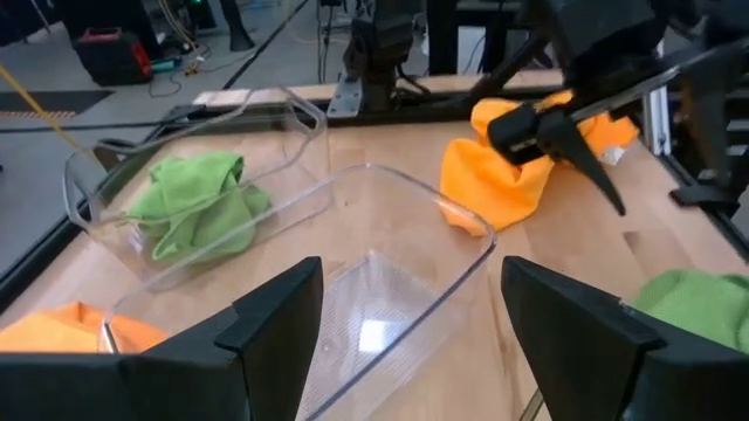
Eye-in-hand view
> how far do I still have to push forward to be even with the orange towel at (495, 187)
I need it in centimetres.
30.8
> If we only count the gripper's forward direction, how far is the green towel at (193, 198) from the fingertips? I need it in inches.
11.3
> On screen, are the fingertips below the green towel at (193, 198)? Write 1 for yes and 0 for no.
1
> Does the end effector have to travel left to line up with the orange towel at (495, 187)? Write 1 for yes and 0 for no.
0
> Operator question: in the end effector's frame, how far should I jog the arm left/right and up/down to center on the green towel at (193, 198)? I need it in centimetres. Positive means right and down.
[-20.8, 6.6]
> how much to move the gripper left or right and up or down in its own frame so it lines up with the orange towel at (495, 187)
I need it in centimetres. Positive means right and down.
[11.9, 6.0]
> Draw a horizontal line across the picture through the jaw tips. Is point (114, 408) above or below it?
below
